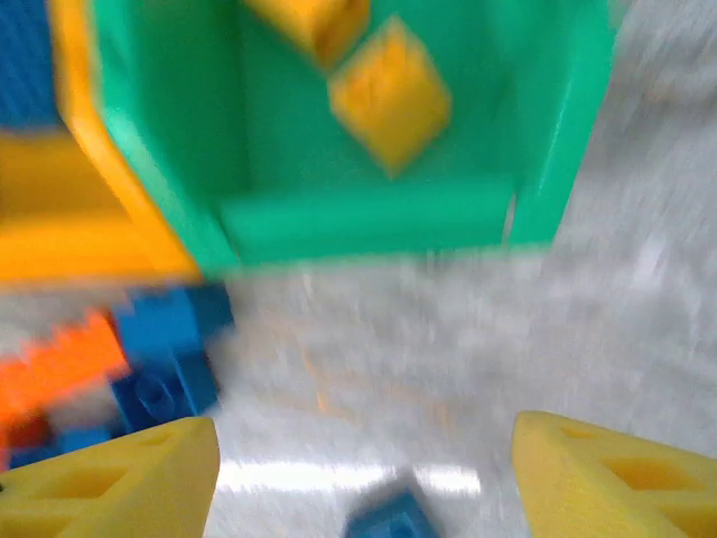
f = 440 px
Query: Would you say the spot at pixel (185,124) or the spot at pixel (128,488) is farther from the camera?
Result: the spot at pixel (185,124)
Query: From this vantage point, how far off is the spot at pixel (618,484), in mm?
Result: 62 mm
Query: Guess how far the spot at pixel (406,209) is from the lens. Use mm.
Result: 139 mm
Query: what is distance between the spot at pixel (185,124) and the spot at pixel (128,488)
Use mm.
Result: 100 mm
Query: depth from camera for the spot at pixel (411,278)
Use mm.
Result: 179 mm
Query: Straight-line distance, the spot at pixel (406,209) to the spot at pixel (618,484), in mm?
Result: 95 mm
